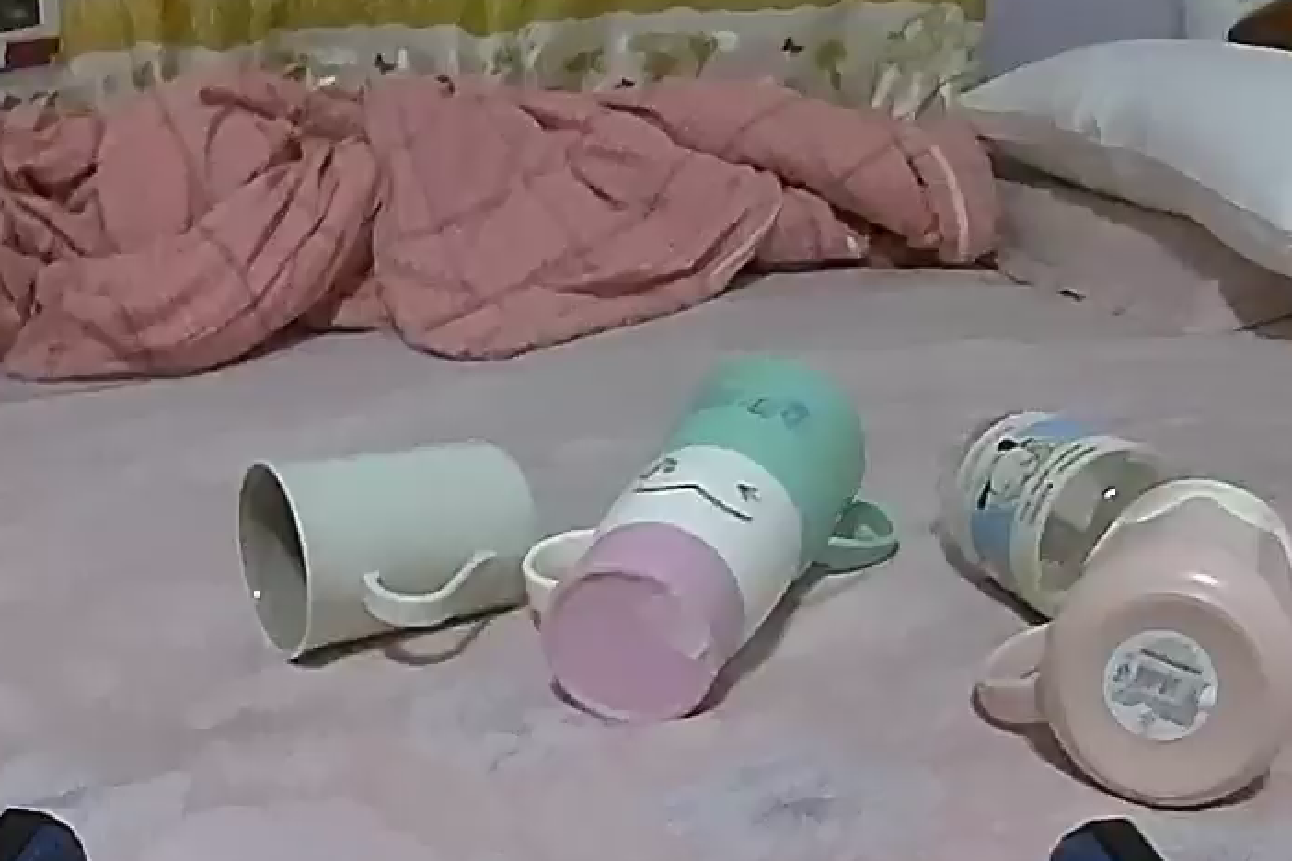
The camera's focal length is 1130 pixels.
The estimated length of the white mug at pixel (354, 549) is 0.13 m.
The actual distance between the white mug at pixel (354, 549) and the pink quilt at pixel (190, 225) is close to 0.74 m.
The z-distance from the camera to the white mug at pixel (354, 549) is 0.44 m.
